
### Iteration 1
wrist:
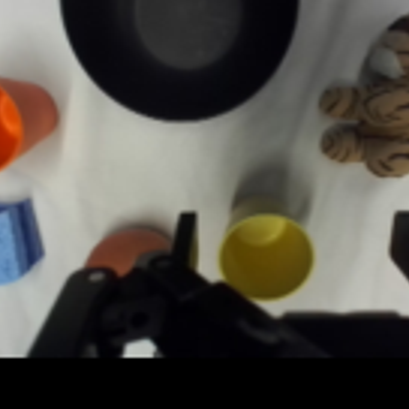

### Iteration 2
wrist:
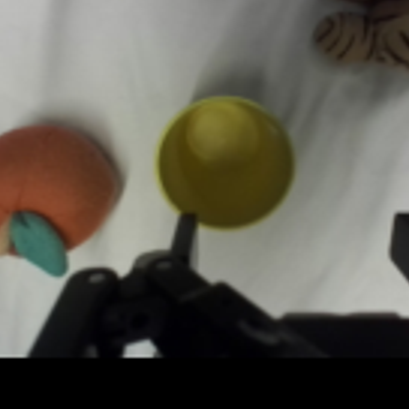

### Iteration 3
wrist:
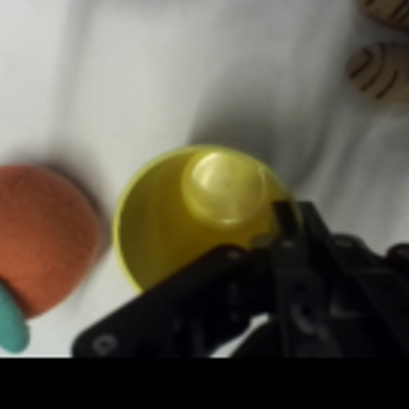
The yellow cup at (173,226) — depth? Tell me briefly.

Maybe 20.7cm.

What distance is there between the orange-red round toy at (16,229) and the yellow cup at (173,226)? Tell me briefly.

That's roughly 7.9cm.

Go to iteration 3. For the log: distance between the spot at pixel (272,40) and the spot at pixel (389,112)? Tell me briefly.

It's about 8.2cm.

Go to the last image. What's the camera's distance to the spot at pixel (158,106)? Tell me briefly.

The depth is 22.4cm.

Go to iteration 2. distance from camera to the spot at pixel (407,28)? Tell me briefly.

Estimated at 17.6cm.

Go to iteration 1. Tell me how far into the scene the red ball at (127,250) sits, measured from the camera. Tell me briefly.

About 33.8cm.

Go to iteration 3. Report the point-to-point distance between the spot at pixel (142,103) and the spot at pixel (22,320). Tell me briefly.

About 13.6cm apart.

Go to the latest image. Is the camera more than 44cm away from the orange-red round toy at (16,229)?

No

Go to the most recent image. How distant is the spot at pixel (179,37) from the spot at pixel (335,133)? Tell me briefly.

Best guess: 11.0cm.

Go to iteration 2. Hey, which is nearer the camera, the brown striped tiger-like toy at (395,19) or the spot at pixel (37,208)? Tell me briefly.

The brown striped tiger-like toy at (395,19) is the nearer one.

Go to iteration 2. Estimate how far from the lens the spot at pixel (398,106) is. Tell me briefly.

Maybe 25.9cm.

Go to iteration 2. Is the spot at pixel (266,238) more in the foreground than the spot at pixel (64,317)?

No

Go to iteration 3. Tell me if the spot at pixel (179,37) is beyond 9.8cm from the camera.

Yes

